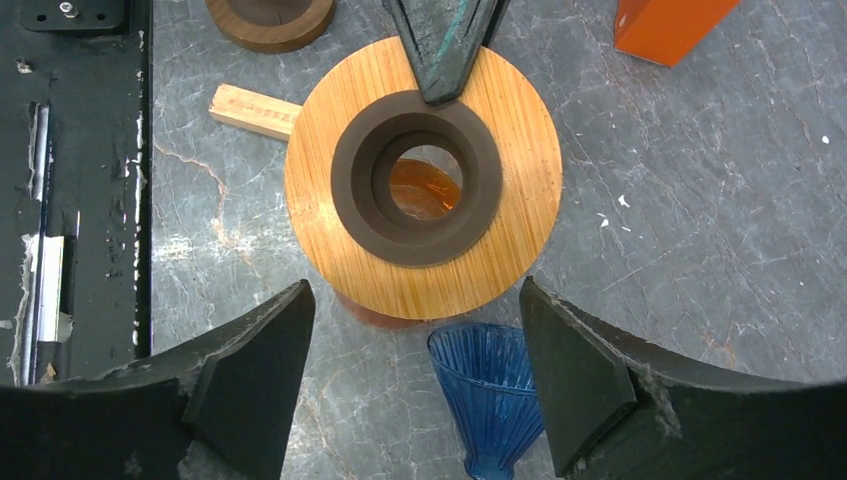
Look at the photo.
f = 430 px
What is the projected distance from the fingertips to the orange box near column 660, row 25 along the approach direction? Close to 26.1cm.
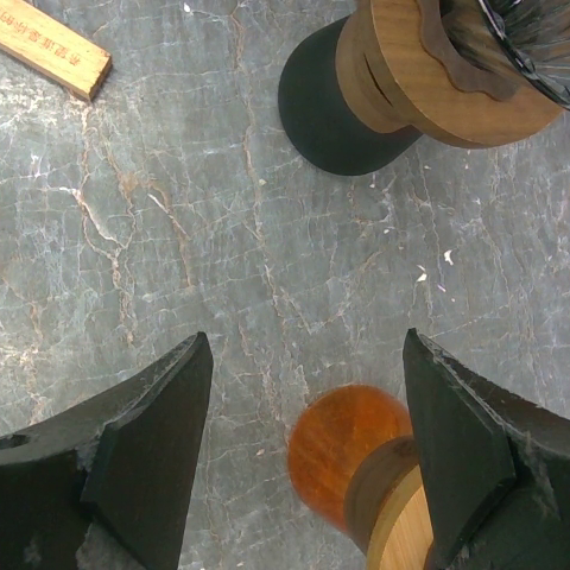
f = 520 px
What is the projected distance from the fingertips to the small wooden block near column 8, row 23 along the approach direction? Close to 17.9cm.
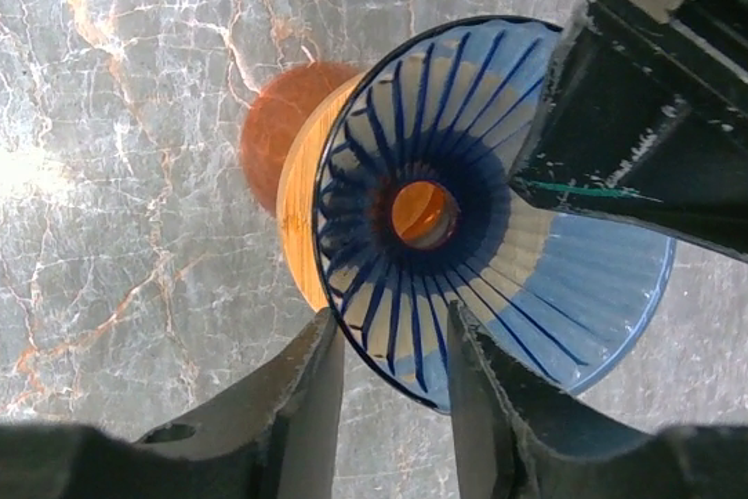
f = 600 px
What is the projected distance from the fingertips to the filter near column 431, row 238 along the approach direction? Close to 4.9cm.
